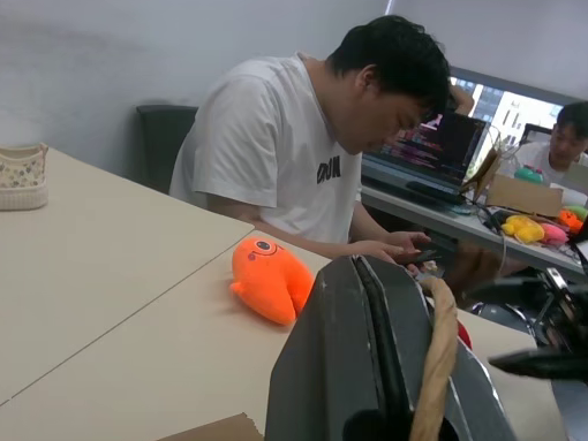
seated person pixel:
<283, 142>
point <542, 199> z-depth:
131 centimeters
